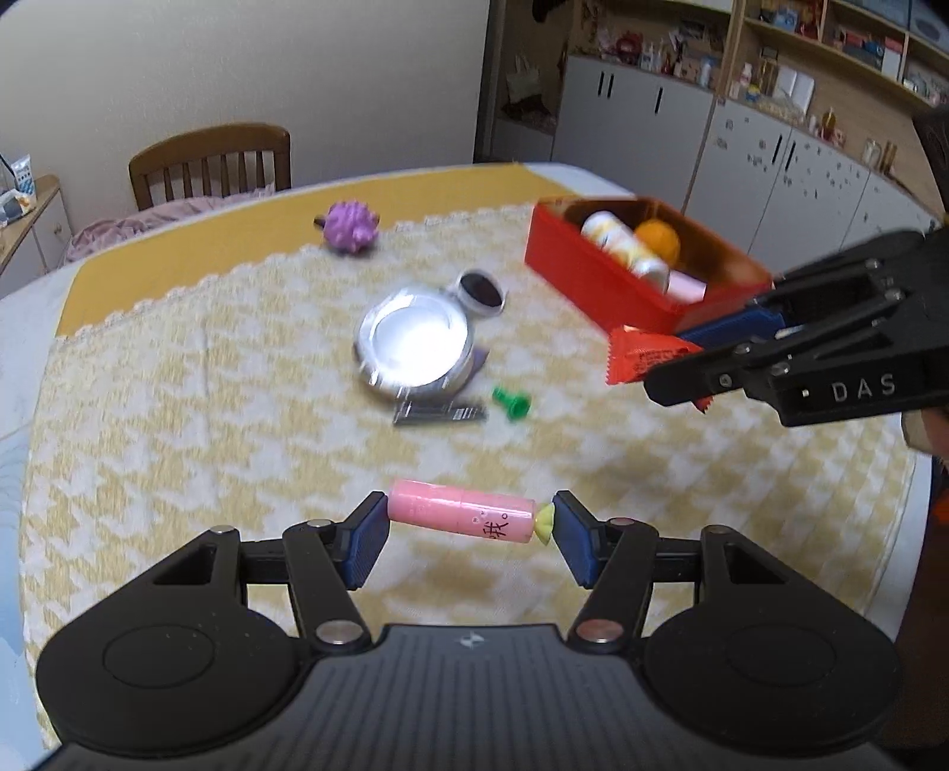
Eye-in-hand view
[INFO] depth of the pink tube seen at (436, 507): 146 mm
[INFO] the yellow-and-white houndstooth cloth seen at (209, 405) distance from lens: 256 mm
[INFO] width across the round compact seen at (413, 341): 72 mm
[INFO] camera-to-round compact seen at (413, 341) distance: 267 mm
